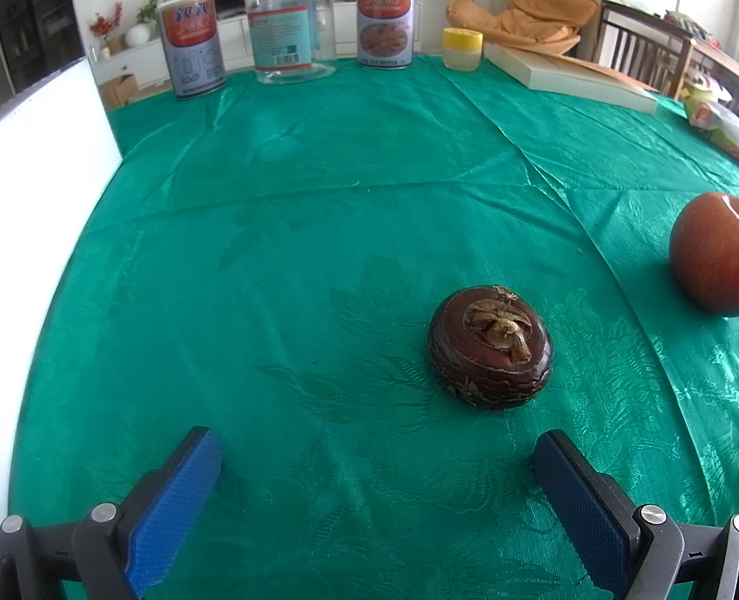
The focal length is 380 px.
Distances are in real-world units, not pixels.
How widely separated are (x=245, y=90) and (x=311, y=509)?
1.237 ft

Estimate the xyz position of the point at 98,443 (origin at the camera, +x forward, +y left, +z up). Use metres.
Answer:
(0.107, 0.102, -0.052)

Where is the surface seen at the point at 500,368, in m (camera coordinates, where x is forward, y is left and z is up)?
(0.106, -0.039, -0.020)

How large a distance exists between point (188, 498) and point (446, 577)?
0.075 metres

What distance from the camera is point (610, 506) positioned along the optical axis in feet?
0.211

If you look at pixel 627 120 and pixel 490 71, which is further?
pixel 490 71

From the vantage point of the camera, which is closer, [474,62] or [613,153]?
[613,153]

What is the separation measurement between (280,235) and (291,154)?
8.3 centimetres

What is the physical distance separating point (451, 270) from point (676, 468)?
12.6 centimetres

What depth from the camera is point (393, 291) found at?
0.151 meters

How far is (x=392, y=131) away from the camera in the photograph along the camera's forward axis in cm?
24.7

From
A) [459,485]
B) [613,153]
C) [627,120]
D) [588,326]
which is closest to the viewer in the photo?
[459,485]

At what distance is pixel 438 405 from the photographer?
120 mm

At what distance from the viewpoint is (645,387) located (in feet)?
0.389

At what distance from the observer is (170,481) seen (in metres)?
0.077

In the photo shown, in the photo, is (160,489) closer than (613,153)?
Yes

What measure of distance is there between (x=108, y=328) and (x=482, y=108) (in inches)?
12.35

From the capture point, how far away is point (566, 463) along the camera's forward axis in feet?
0.277

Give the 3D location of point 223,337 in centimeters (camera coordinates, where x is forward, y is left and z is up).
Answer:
(13.8, 5.7, -1.4)

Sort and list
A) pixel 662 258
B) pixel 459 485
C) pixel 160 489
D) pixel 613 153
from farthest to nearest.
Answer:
pixel 613 153 > pixel 662 258 > pixel 459 485 > pixel 160 489

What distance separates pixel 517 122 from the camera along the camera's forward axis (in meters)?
0.270

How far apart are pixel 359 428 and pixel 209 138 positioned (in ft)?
0.822

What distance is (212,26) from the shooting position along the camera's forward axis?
11.76 inches
